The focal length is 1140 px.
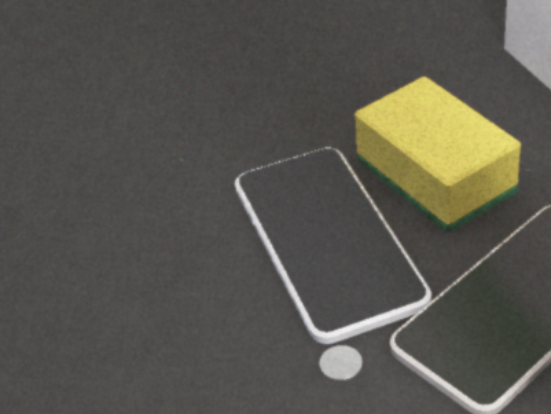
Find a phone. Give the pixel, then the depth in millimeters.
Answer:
(331, 245), 639 millimeters

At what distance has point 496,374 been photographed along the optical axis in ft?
1.85

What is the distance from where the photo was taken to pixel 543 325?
0.58m

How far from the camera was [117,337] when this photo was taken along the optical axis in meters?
0.62

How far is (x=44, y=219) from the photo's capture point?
2.263 ft

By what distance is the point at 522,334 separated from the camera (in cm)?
58.0

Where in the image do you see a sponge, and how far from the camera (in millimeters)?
(437, 153), 641 millimeters

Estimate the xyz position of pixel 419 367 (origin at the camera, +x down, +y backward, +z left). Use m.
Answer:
(0.081, -0.572, -0.073)

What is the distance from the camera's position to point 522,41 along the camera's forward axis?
2.453 ft

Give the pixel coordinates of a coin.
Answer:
(341, 363)

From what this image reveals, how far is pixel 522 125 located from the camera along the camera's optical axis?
2.337 ft

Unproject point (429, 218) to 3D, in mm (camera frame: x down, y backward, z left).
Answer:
(6, -657, -90)

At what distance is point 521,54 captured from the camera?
29.73 inches
